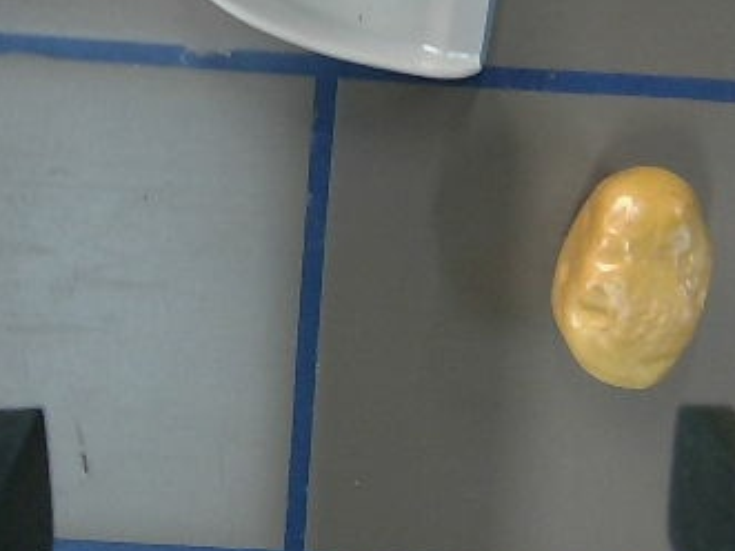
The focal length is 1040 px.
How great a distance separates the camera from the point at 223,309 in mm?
479

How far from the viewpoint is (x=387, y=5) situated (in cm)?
44.3

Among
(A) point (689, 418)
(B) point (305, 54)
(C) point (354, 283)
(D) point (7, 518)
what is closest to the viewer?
(D) point (7, 518)

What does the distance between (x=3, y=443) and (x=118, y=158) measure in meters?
0.343

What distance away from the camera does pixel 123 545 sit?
19.90 inches

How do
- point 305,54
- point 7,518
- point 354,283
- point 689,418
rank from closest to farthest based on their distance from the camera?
point 7,518
point 689,418
point 305,54
point 354,283

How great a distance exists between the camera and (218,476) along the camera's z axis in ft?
1.639

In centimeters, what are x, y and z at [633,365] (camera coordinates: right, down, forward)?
(11.1, 3.7, 45.0)

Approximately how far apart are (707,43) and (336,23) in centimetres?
16.4

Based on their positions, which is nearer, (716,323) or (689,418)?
(689,418)

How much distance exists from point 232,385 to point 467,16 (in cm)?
19.9

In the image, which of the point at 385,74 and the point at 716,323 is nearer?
the point at 385,74

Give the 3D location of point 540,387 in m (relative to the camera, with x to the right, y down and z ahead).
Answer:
(0.080, 0.052, 0.500)

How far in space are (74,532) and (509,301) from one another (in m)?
0.234

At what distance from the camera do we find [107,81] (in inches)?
17.62

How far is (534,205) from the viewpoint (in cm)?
47.7

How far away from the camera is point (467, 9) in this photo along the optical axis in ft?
1.462

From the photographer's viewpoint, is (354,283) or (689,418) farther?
(354,283)

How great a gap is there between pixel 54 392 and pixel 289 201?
14.3 cm

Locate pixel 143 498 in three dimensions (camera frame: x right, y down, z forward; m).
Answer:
(-0.107, 0.106, 0.500)

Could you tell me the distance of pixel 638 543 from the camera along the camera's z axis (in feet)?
1.720

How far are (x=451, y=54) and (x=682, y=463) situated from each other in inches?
12.87

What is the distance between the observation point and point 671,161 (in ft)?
1.562
